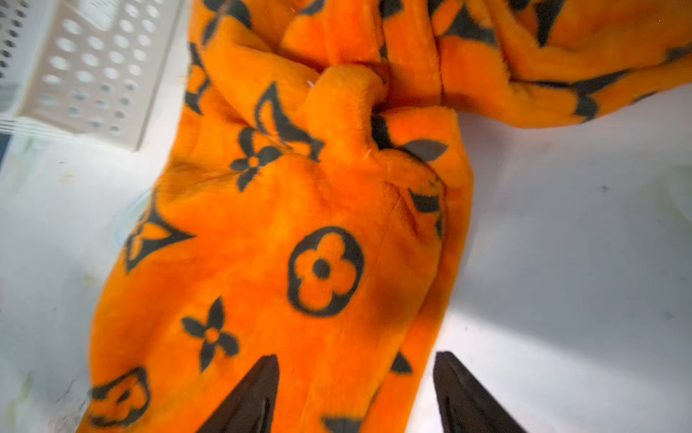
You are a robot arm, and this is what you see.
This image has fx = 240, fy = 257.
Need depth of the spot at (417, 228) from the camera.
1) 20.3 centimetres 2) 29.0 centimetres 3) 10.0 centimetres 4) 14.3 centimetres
4
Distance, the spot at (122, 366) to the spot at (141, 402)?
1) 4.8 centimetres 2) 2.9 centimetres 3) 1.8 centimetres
2
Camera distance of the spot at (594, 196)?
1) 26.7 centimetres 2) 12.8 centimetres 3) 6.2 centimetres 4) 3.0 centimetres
2
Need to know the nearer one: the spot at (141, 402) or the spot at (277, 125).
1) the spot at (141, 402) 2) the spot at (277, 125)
2
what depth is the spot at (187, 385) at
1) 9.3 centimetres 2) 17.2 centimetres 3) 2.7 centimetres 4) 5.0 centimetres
2
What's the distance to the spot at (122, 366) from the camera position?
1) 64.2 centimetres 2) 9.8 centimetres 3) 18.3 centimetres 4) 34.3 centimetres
3
